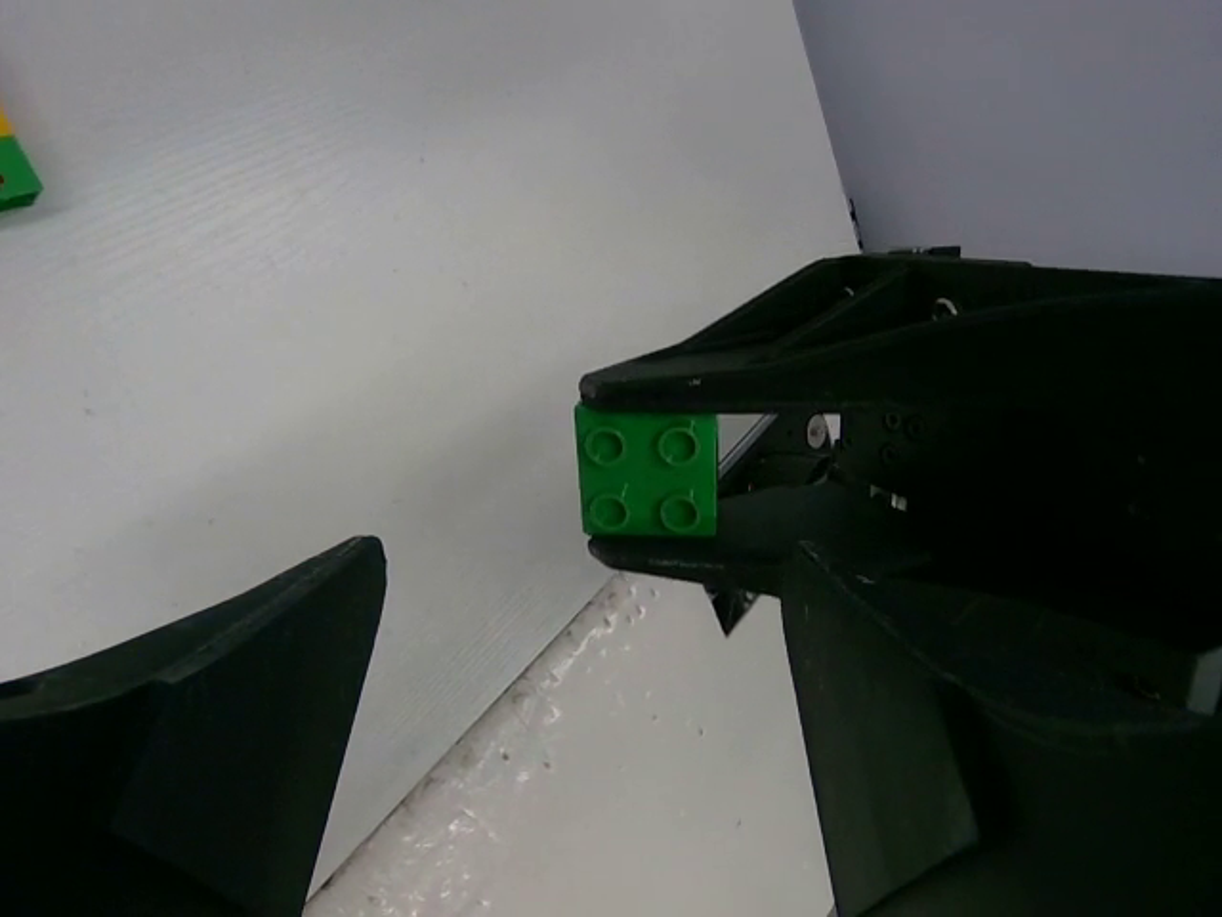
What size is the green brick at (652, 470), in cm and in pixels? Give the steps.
True size ≈ 3.0 cm
Endpoints: (579, 470), (716, 470)
Size in the image = 716 − 579 = 137 px
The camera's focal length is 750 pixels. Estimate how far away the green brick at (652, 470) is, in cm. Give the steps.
Distance = focal length × true size / size in the image = 750 × 3.0 / 137 = 16.4 cm
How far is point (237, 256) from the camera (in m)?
0.34
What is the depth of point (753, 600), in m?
0.63
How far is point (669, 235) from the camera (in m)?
0.53
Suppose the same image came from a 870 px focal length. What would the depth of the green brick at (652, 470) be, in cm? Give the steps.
Distance = focal length × true size / size in the image = 870 × 3.0 / 137 = 19.1 cm
